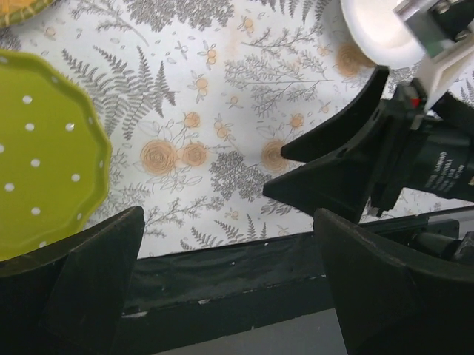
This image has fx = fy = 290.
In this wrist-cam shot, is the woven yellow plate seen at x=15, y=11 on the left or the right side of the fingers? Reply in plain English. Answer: Relative to the end effector, the woven yellow plate seen at x=15, y=11 falls on the left.
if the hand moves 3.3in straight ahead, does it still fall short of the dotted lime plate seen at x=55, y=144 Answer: yes
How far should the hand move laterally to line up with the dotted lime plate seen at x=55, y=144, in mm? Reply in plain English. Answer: Laterally, the dotted lime plate seen at x=55, y=144 lies away from the gripper tips by 172mm to the left.
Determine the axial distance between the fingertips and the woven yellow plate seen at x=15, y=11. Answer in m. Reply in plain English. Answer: In the pointing direction, the distance still to close between the jaws and the woven yellow plate seen at x=15, y=11 is 0.192m.
